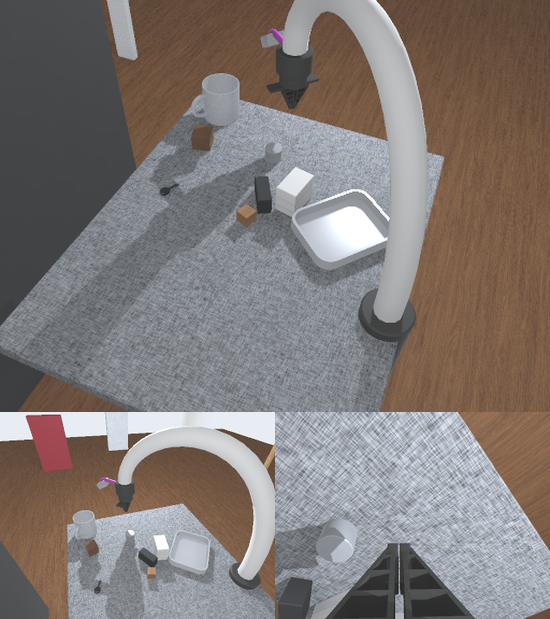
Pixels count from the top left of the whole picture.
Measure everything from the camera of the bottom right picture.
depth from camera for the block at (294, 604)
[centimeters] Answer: That's 22.2 centimeters.
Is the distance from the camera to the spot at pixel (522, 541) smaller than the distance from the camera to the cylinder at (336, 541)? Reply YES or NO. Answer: NO
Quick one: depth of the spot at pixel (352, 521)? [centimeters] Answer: It's roughly 20.9 centimeters from the lens.
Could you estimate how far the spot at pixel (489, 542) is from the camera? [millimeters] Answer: The camera is 242 millimeters from the spot at pixel (489, 542).
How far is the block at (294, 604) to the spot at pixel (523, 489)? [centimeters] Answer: approx 107.8 centimeters
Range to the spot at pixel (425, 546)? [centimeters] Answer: About 23.8 centimeters.
